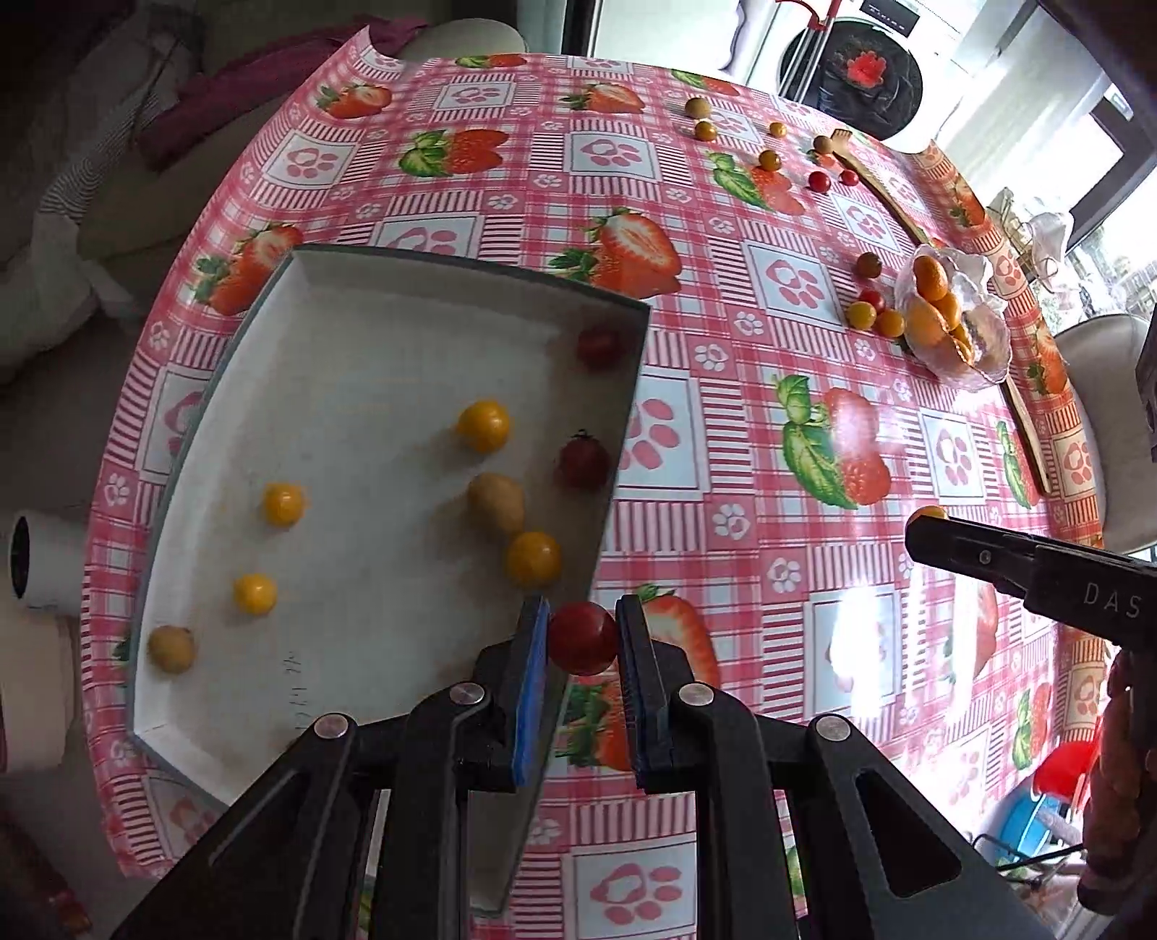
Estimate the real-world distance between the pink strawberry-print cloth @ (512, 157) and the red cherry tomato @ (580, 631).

~34.2 cm

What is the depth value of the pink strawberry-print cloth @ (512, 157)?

It's about 27.3 cm away.

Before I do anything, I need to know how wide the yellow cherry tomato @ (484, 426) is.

2.2 cm or so.

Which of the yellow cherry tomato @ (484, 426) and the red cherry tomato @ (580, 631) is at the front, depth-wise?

I'd say the red cherry tomato.

